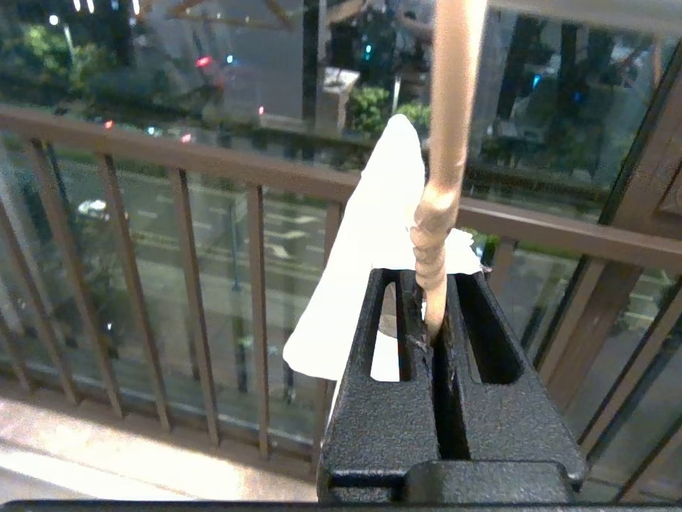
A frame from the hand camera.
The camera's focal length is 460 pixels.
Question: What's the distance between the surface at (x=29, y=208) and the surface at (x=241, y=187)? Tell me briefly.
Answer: It comes to 47.3 centimetres.

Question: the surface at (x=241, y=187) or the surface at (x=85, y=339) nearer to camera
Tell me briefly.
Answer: That would be the surface at (x=241, y=187).

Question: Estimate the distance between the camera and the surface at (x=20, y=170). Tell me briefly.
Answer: 87.7 centimetres.

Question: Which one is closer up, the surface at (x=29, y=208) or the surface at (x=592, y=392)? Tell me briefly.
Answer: the surface at (x=592, y=392)

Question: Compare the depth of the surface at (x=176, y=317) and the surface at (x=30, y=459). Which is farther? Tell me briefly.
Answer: The surface at (x=30, y=459) is the more distant one.

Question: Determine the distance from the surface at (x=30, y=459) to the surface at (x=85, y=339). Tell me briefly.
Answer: Somewhere around 55.1 centimetres.

